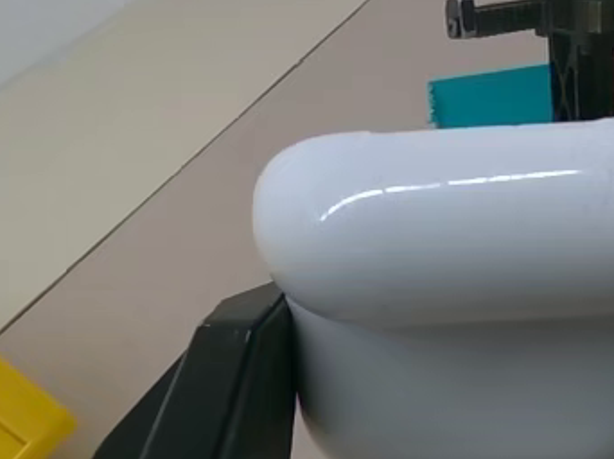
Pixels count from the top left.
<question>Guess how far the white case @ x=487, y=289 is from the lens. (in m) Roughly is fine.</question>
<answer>Roughly 0.07 metres.</answer>
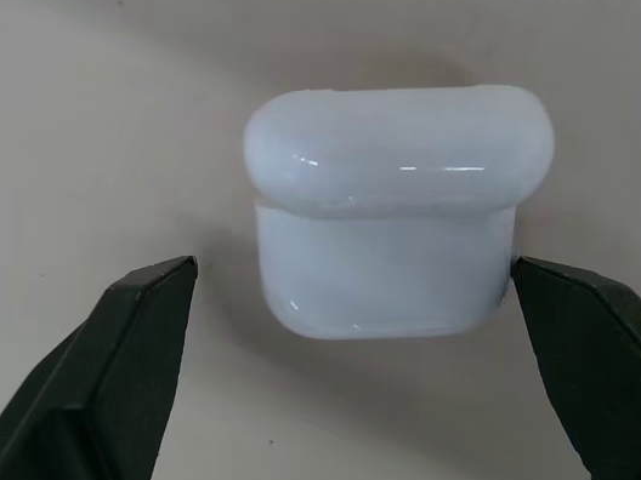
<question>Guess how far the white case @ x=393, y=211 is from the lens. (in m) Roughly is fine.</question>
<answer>Roughly 0.08 metres.</answer>
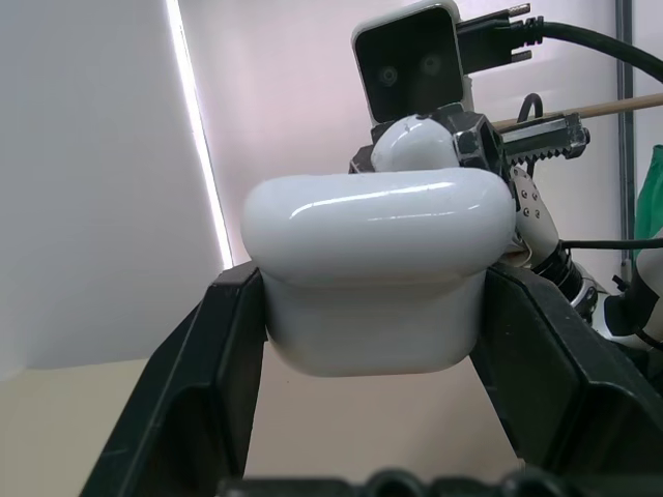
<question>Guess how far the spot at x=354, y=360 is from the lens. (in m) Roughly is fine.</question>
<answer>Roughly 0.09 metres.</answer>
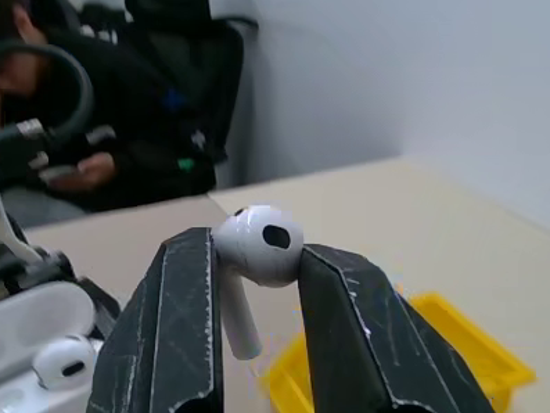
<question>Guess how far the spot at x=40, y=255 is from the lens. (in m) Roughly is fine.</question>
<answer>Roughly 0.21 metres.</answer>
